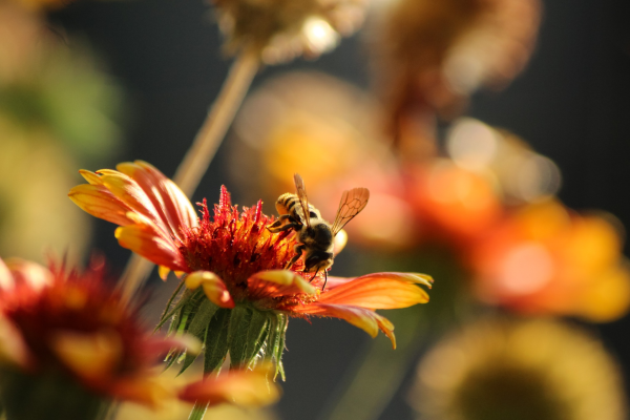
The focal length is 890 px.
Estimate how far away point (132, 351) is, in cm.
10.2
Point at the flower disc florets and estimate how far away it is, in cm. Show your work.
Pixel: (242, 251)
Opposite edges: (200, 223), (313, 298)
Apparent span = √((313 - 200)² + (298 - 223)²) = 136 px
Physical span ≈ 1.9 cm
Depth = focal length × physical span / apparent span = 890 × 1.9 / 136 = 12.4 cm
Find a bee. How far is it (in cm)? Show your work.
Pixel: (315, 225)
Opposite edges: (285, 267), (353, 188)
Apparent span = √((353 - 285)² + (267 - 188)²) = 104 px
Physical span ≈ 1.7 cm
Depth = focal length × physical span / apparent span = 890 × 1.7 / 104 = 14.5 cm
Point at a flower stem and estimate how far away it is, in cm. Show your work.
Pixel: (203, 149)
Opposite edges: (123, 296), (255, 50)
Apparent span = √((255 - 123)² + (296 - 50)²) = 279 px
Physical span ≈ 4.1 cm
Depth = focal length × physical span / apparent span = 890 × 4.1 / 279 = 13.1 cm
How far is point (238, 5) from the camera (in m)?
0.14
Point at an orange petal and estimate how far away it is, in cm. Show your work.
Pixel: (380, 291)
Opposite edges: (320, 296), (429, 286)
Apparent span = √((429 - 320)² + (296 - 286)²) = 109 px
Physical span ≈ 1.5 cm
Depth = focal length × physical span / apparent span = 890 × 1.5 / 109 = 12.2 cm
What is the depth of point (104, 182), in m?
0.11
